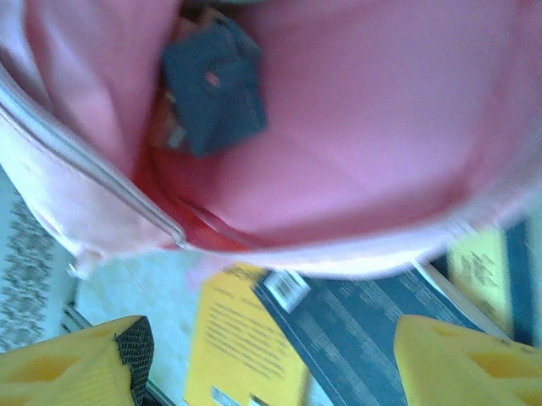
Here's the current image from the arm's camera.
1. Could you estimate how far the point at column 209, row 348 is from the camera? Report lengths in cm.
35.4 centimetres
2. Looking at this photo, what's the depth of the point at column 155, row 314? Report lengths in cm.
45.4 centimetres
3. How far from the point at column 477, row 366 is the point at column 507, row 62? Report lengths in cm.
17.4 centimetres
4. Distance from the point at column 209, row 348 to the point at column 379, row 307? Report lengths in cm.
20.2 centimetres
5. Quick one: depth of the point at column 507, row 62? Report lengths in cm.
17.3 centimetres
